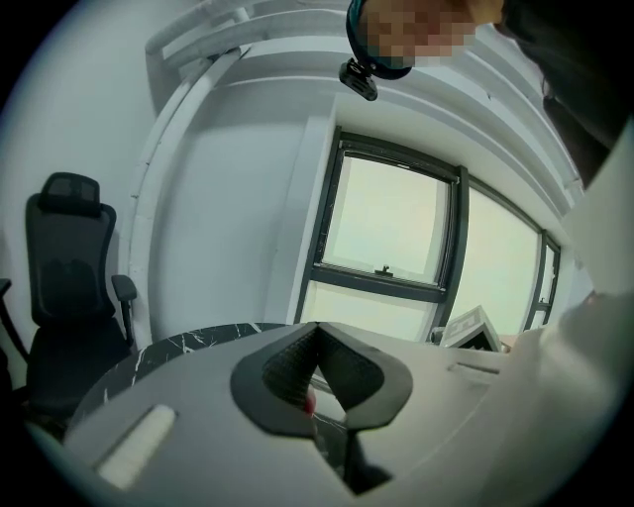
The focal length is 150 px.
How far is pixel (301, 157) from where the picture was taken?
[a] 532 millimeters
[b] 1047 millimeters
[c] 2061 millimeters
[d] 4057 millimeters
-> [a]
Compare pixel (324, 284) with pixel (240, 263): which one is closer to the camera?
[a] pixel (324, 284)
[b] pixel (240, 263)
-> [b]
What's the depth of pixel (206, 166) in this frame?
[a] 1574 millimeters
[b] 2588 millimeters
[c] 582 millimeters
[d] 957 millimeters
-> [c]
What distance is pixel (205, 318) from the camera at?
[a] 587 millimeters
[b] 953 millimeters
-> [a]
